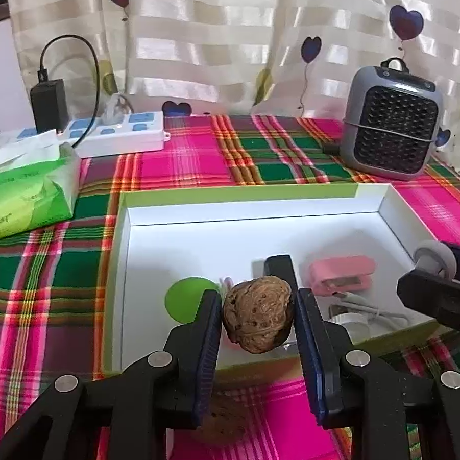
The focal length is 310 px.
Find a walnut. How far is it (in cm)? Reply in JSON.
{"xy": [257, 313], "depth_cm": 10.6}
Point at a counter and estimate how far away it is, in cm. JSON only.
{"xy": [2, 280], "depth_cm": 18.4}
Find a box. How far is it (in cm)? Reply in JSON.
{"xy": [252, 192], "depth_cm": 25.6}
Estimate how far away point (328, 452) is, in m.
0.131
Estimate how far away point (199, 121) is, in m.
0.454
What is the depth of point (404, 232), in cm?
26.6
